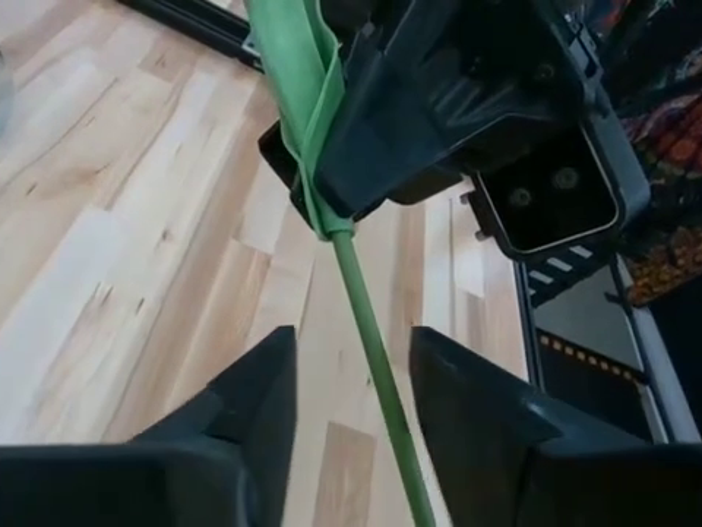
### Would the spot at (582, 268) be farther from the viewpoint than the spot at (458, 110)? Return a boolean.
true

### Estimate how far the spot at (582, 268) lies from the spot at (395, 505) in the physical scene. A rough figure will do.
61 cm

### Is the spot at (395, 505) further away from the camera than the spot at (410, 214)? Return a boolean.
false

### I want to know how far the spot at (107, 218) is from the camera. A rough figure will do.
41 cm

